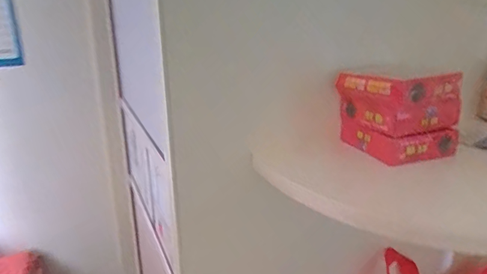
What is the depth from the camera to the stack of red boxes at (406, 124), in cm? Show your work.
Opposite edges: (340, 118), (459, 118)
Actual size across the view ≈ 15.0 cm
Size in the image = 459 - 340 = 119 px
Focal length ≈ 400 px
Depth = focal length × actual size / size in the image = 400 × 15.0 / 119 = 50.4 cm
